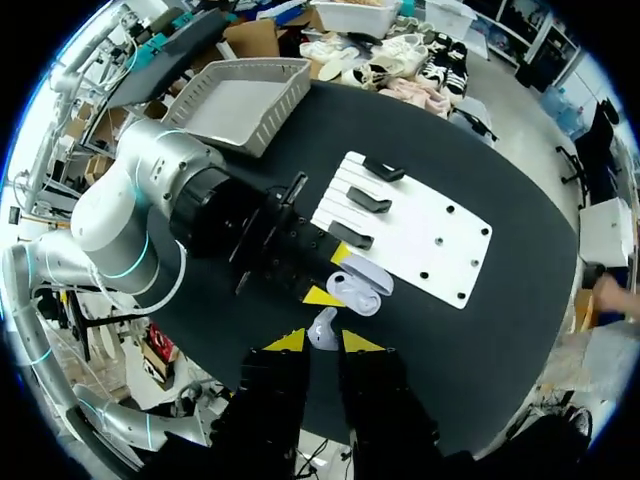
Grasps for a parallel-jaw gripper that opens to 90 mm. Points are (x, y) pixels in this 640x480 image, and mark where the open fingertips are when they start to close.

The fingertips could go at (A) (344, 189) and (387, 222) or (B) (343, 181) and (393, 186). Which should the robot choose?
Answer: A

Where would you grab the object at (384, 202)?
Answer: [[362, 215], [372, 192]]

